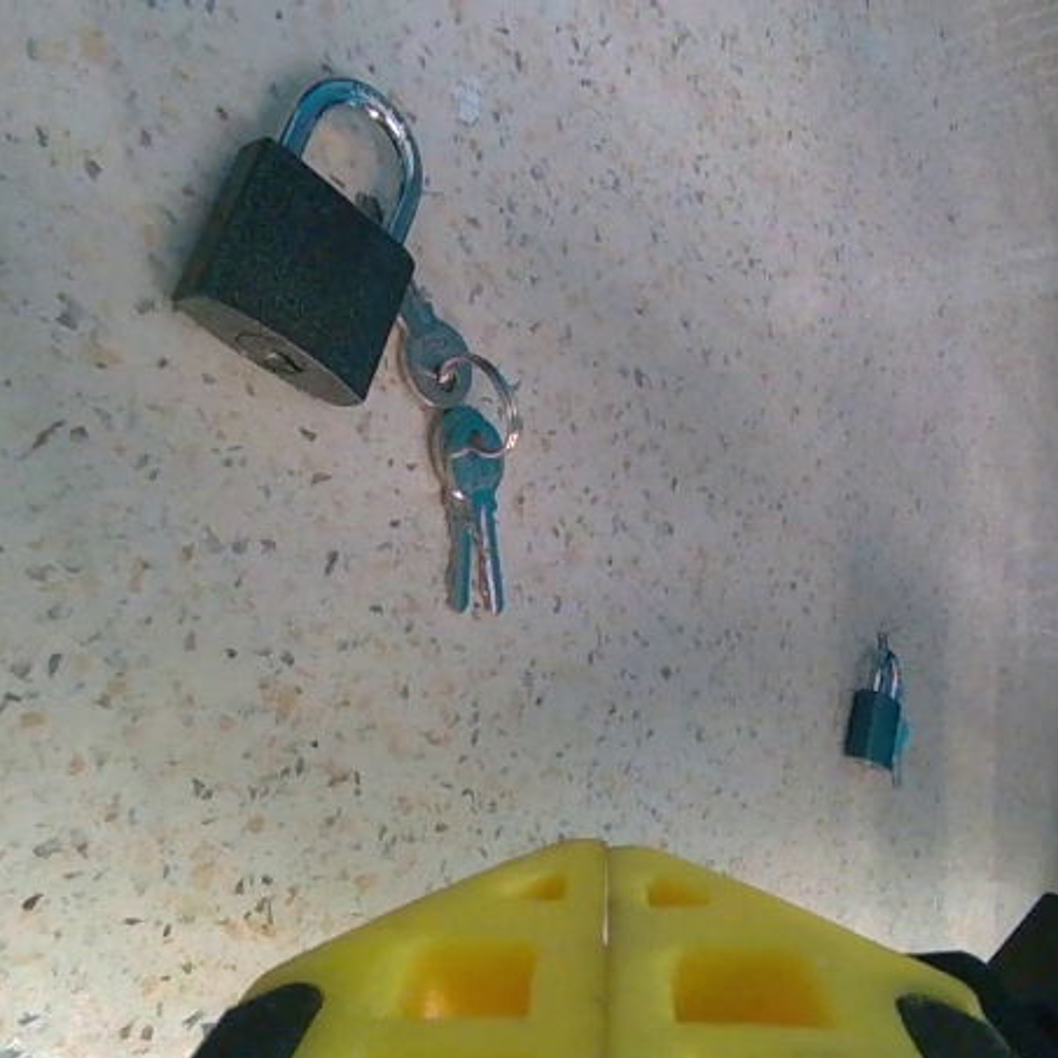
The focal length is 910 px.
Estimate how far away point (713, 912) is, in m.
0.075
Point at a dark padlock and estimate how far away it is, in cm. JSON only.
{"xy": [295, 274], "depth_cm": 13.6}
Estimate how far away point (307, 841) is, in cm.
15.3
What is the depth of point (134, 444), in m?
0.130
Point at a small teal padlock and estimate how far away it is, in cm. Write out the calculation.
Location: (874, 722)
Edges: (870, 764), (893, 652)
Apparent span = √((893 − 870)² + (764 − 652)²) = 114 px
Physical span ≈ 4.3 cm
Depth = focal length × physical span / apparent span = 910 × 4.3 / 114 = 34.3 cm
